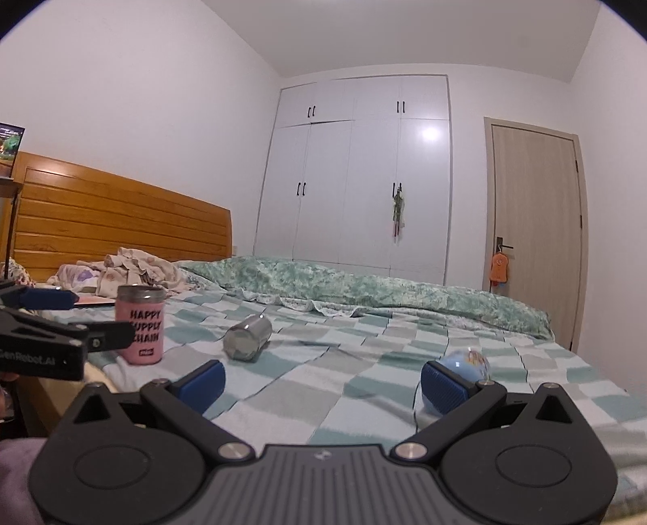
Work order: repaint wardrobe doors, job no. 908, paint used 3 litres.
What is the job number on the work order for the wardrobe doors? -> 908
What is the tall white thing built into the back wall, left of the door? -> A wardrobe with several doors.
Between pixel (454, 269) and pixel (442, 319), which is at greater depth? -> pixel (454, 269)
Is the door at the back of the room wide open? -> No, it's closed.
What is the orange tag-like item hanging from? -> The door handle.
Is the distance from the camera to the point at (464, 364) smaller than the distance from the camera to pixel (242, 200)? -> Yes
